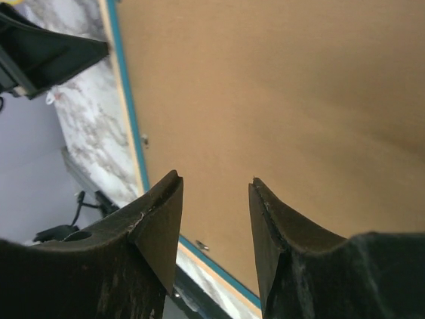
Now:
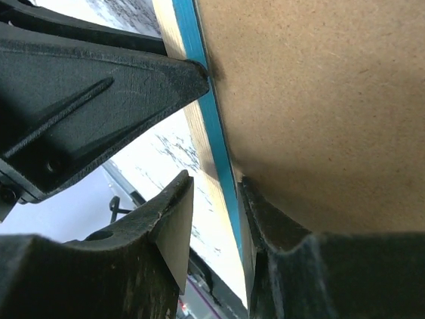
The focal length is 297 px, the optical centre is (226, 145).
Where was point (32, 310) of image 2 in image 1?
on the gripper
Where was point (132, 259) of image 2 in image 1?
on the gripper
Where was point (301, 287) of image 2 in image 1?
on the gripper
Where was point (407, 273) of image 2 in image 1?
on the gripper
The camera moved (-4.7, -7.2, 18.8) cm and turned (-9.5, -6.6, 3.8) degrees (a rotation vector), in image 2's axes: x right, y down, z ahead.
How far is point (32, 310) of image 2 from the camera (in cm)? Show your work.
In image 1: it moves with the camera, so can't triangulate
Depth by eye ≈ 3.2 cm
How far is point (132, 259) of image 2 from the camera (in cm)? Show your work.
In image 1: it moves with the camera, so can't triangulate
Depth by eye ≈ 5.4 cm
